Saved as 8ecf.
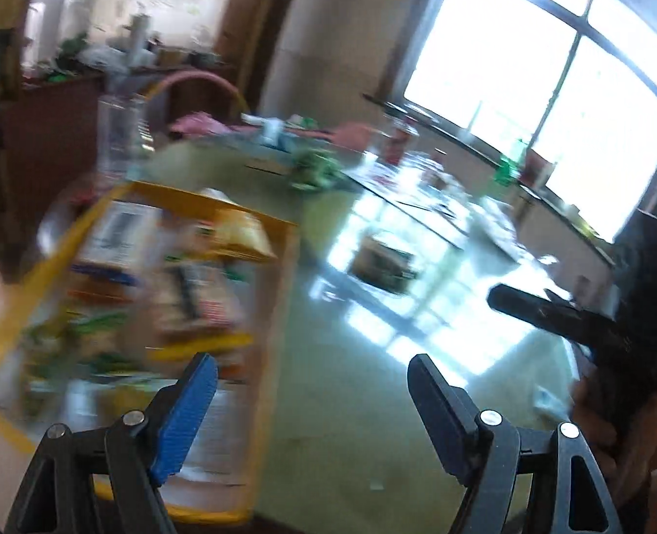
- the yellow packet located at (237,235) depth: 28.1 cm
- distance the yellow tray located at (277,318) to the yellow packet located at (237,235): 9.1 cm
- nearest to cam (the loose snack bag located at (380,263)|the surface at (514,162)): the loose snack bag located at (380,263)
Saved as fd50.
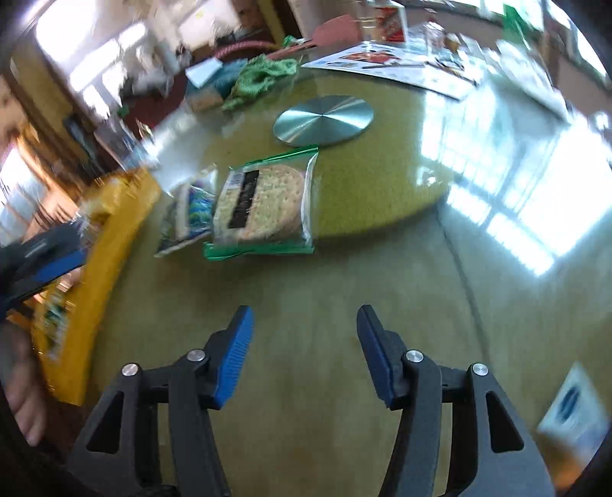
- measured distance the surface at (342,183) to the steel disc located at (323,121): 10.2 cm
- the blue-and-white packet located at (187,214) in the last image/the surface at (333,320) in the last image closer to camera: the surface at (333,320) in the last image
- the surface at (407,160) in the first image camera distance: 93.7 cm
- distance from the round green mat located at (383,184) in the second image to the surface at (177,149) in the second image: 33.1 cm
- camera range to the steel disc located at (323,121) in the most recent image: 23.3 cm
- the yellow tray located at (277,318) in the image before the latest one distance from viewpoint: 25.4 cm
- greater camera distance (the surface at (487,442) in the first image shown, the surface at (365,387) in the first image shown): the surface at (365,387) in the first image shown
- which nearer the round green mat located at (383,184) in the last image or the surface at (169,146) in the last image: the round green mat located at (383,184) in the last image
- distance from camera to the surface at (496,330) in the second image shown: 11.3 cm
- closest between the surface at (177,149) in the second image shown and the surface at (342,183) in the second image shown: the surface at (342,183) in the second image shown
